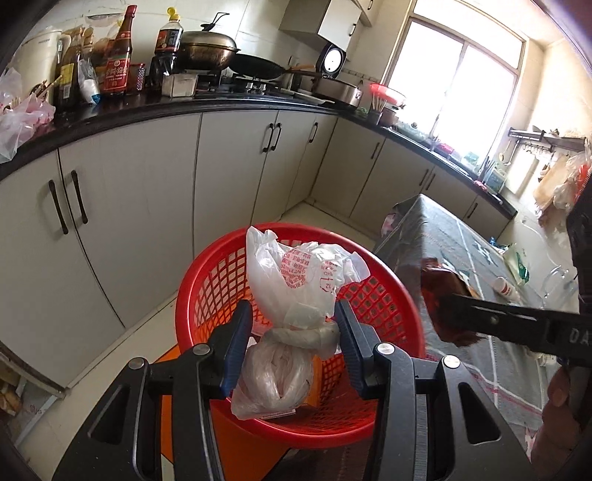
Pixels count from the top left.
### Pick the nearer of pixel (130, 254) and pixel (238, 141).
Out of pixel (130, 254) and pixel (238, 141), closest to the camera is pixel (130, 254).

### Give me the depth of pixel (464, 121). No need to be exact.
From where the picture was taken, pixel (464, 121) is about 1.3 m away.

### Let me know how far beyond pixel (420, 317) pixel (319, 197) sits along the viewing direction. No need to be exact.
Measured from the camera, pixel (319, 197) sits behind pixel (420, 317) by 1.6 m.

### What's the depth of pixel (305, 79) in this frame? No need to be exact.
From the viewpoint of this photo, pixel (305, 79) is 1.4 m away.

